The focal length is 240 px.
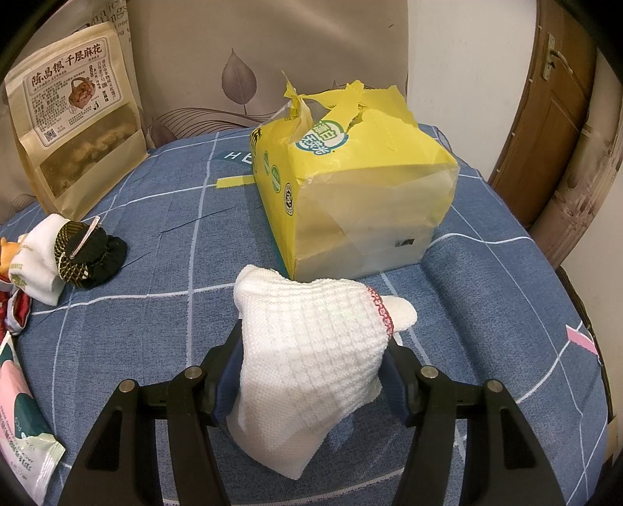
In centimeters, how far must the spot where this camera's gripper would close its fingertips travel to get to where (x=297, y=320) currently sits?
4.1

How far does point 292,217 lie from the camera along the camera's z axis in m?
0.106

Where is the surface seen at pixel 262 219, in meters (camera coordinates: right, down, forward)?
(-0.037, -0.034, 0.183)

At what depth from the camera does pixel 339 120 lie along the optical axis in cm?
9.3

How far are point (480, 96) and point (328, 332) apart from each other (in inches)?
23.03

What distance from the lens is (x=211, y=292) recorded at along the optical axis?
0.451 feet

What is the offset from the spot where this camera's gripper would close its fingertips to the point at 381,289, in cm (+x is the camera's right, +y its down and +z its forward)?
(4.3, -2.0, 1.6)

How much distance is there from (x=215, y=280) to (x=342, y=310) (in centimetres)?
8.9

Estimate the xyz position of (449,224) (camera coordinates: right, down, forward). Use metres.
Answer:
(0.120, -0.033, 0.179)

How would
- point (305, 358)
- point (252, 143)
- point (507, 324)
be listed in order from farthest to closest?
point (252, 143) → point (507, 324) → point (305, 358)

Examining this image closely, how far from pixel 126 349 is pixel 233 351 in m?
0.087

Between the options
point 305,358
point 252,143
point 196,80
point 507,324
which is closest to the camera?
point 305,358

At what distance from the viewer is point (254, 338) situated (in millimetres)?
88

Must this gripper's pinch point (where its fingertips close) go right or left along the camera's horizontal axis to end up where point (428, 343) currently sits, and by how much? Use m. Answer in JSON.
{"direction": "right", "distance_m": 0.066}

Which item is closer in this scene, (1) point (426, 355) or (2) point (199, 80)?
(1) point (426, 355)

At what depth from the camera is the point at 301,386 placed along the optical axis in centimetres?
7.9

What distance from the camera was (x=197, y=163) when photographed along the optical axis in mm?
242

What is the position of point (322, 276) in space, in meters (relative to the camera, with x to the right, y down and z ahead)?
(0.007, 0.008, 0.136)

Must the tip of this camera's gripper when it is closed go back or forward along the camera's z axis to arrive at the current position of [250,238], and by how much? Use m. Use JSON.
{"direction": "forward", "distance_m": 0.039}

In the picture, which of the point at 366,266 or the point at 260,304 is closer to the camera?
the point at 260,304

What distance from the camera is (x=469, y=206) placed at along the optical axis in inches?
8.58

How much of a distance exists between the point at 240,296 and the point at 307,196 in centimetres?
5.2

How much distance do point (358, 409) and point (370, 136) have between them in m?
0.125

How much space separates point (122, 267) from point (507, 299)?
11.13 inches

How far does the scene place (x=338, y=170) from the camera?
0.285 feet

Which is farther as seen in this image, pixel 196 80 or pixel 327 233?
pixel 196 80

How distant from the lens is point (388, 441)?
8.5 centimetres
